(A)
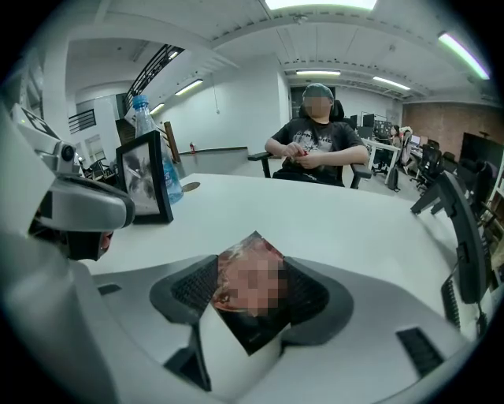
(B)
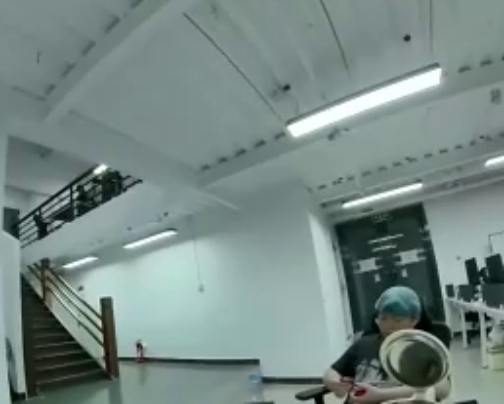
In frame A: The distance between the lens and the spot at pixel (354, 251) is 0.104 meters.
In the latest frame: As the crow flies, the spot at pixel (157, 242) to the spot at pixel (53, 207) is 2.551 meters.
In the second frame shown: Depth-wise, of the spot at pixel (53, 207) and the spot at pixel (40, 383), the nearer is the spot at pixel (40, 383).
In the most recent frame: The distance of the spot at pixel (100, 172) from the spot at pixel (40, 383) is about 3.678 meters.
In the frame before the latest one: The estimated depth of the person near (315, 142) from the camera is 0.623 meters.
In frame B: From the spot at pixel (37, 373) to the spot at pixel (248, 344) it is 3.085 meters.
